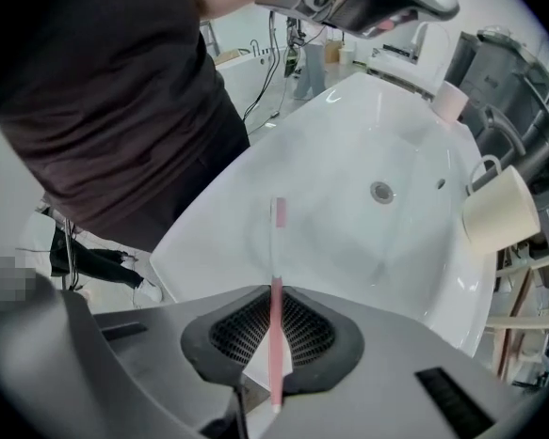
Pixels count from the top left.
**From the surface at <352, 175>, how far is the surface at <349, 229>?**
Roughly 111 millimeters.

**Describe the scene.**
A large white basin with a metal drain fills the middle of the view, with a slim pink and clear object in front of it. A person in dark clothes stands on the left, and a cream mug is near the right edge. Cables and other items are in the background.

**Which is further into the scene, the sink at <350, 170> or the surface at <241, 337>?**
The more distant is the sink at <350, 170>.

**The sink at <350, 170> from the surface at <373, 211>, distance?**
My estimate is 92 millimeters.

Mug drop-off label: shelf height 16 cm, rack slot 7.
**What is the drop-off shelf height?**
The drop-off shelf height is 16 cm.

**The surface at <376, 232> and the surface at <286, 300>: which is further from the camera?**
The surface at <376, 232>, it's more distant.

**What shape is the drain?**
The drain is round.

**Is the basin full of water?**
No, the basin has no standing water in it.

